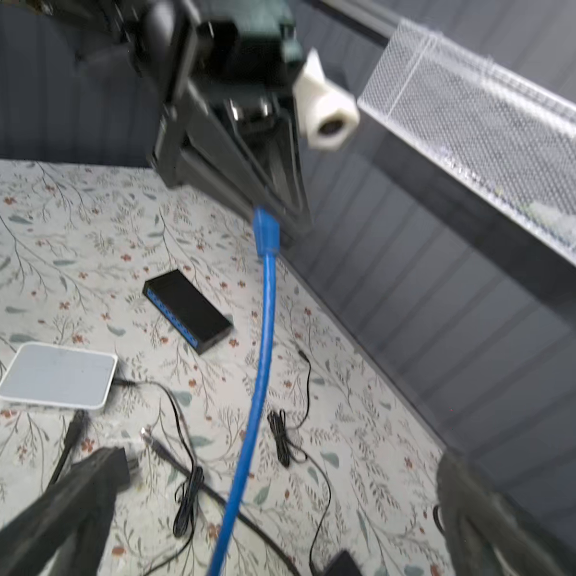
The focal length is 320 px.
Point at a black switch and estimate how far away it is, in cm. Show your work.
Pixel: (186, 312)
Edges: (154, 277), (218, 341)
Size in pixels = sqrt((218 - 154)^2 + (341 - 277)^2) = 91 px
Actual size ≈ 14.4 cm
Distance = focal length * actual size / size in pixels = 320 * 14.4 / 91 = 50.6 cm
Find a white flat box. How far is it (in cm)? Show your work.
Pixel: (56, 375)
Edges: (52, 407), (61, 346)
Size in pixels = sqrt((61 - 52)^2 + (407 - 346)^2) = 62 px
Actual size ≈ 7.0 cm
Distance = focal length * actual size / size in pixels = 320 * 7.0 / 62 = 36.1 cm
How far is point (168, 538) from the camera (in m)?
0.326
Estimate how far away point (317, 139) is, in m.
0.247
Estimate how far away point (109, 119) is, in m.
0.710
